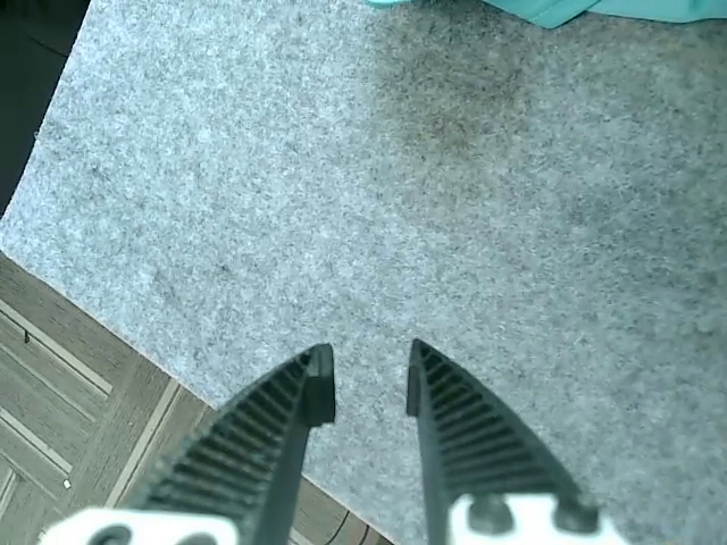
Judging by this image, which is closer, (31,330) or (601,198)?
(601,198)

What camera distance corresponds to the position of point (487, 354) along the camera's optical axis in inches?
10.46

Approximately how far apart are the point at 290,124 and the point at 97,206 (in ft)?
0.451

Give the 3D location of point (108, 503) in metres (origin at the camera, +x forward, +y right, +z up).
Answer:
(1.120, -0.551, -0.502)

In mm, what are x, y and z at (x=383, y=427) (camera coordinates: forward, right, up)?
(283, 12, -85)

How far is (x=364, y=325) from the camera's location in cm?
28.2

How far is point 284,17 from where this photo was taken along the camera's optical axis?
0.283m

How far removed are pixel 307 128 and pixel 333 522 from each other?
2.977 feet

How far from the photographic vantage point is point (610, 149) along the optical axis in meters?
0.244

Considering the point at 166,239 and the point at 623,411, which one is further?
the point at 166,239

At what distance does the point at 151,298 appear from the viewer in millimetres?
317

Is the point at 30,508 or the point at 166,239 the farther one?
the point at 30,508

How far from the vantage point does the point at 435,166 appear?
0.874ft

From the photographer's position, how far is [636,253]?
244 millimetres

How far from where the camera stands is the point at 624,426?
0.821 feet

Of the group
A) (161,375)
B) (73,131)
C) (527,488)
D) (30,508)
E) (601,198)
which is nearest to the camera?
(527,488)

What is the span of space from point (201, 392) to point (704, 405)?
26.7 centimetres

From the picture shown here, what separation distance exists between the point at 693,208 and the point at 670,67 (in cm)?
6.5

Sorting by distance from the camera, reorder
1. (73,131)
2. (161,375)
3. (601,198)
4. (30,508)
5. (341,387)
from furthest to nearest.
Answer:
(30,508) → (161,375) → (73,131) → (341,387) → (601,198)

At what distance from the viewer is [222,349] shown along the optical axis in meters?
0.307

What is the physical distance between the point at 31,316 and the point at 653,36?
4.203 feet

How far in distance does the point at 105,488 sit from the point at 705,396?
120.9 cm

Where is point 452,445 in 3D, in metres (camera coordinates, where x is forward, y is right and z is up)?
(0.097, 0.017, -0.033)
